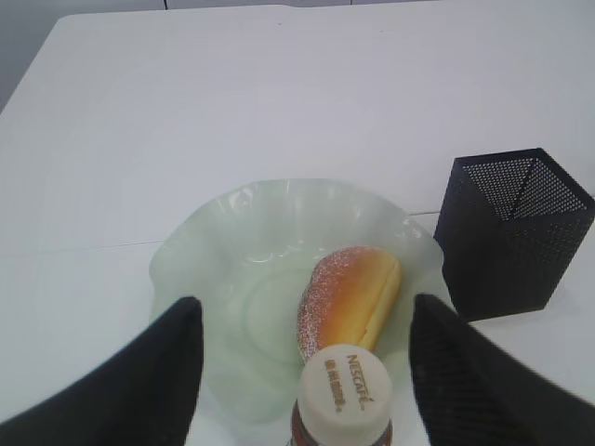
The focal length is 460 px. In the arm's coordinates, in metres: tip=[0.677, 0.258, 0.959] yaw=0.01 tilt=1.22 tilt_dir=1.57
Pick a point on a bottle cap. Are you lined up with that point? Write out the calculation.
Bottle cap: at (347, 385)
Where the gripper would land if it went straight down: (301, 409)
Gap right in the image ≈ 0.015 m
Gap up in the image ≈ 0.007 m
Image right, in the arm's axes = (cos(yaw), sin(yaw)) = (cos(0.01), sin(0.01)) = (1.000, 0.010)
Image up, in the arm's axes = (-sin(yaw), cos(yaw)) = (-0.010, 1.000)
Move = gap right * image right + gap up * image up = 0.015 * (1.000, 0.010) + 0.007 * (-0.010, 1.000) = (0.015, 0.007) m
New position = tip + move = (0.677, 0.258) + (0.015, 0.007) = (0.692, 0.265) m
Length of the move = sqrt(0.015^2 + 0.007^2) = 0.017 m
Lined up (within 0.02 m)? 0.017 < 0.02, so yes
